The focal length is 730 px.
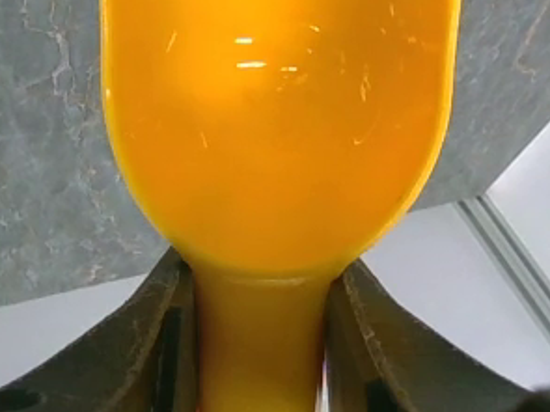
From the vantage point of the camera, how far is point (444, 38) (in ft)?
0.37

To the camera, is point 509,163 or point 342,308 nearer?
point 342,308

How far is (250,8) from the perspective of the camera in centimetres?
11.1

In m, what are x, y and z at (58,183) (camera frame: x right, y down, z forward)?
(-0.133, -0.014, 0.450)

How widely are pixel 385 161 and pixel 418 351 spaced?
0.04 meters

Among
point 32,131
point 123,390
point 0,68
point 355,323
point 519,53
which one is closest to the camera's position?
point 123,390

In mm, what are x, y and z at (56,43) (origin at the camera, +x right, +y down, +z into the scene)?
(-107, -80, 354)

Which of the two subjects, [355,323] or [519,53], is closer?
[355,323]

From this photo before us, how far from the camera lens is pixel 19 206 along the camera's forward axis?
0.45m

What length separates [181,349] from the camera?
0.11m

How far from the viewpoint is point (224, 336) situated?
0.12 meters

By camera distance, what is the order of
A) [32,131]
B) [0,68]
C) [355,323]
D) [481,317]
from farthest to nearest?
[481,317]
[32,131]
[0,68]
[355,323]

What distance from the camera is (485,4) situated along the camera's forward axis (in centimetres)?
50.2

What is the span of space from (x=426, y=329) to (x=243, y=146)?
41 millimetres

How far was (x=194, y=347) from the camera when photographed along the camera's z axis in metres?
0.12

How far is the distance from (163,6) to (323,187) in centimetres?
3.8

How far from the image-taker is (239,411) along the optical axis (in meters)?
0.13

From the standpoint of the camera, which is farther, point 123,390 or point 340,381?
point 340,381

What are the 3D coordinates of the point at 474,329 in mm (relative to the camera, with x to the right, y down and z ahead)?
(208, 127, 771)

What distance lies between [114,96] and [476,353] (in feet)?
2.29

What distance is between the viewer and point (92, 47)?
366 mm

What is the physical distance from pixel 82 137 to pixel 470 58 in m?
0.30

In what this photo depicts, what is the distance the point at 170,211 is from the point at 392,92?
4.0 cm
